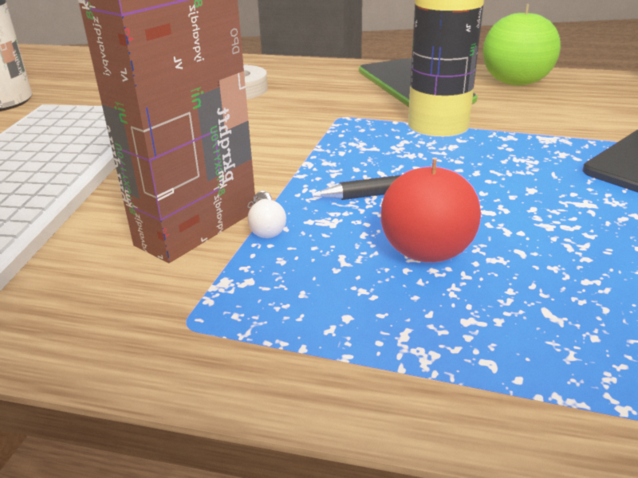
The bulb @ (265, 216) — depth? Approximately 41.9 cm.
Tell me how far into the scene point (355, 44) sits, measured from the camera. Approximately 173.6 cm.
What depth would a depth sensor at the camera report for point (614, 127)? Approximately 59.2 cm.
